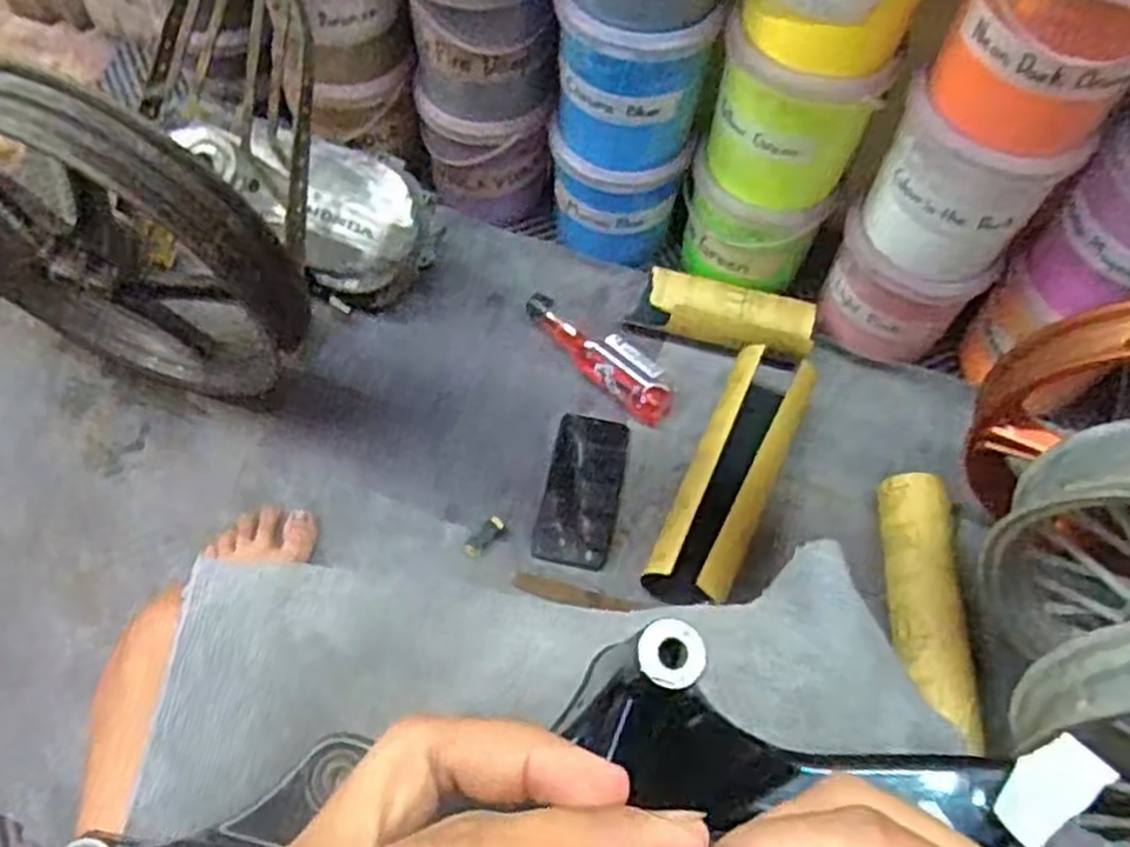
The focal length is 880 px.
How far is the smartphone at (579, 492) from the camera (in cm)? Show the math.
Edge pixels: (599, 418), (564, 565)
True size across the view ≈ 15.9 cm
Apparent size = sqrt((599 - 564)^2 + (565 - 418)^2) = 151 px
Depth = focal length * true size / apparent size = 880 * 15.9 / 151 = 92.7 cm
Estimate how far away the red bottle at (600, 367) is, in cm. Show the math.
Edge pixels: (531, 297), (669, 411)
True size across the view ≈ 19.9 cm
Apparent size = sqrt((669 - 531)^2 + (411 - 297)^2) = 179 px
Depth = focal length * true size / apparent size = 880 * 19.9 / 179 = 97.8 cm
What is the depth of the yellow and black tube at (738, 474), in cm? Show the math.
Edge pixels: (766, 347), (660, 601)
True size across the view ≈ 28.1 cm
Apparent size = sqrt((766 - 660)^2 + (601 - 347)^2) = 275 px
Depth = focal length * true size / apparent size = 880 * 28.1 / 275 = 89.9 cm
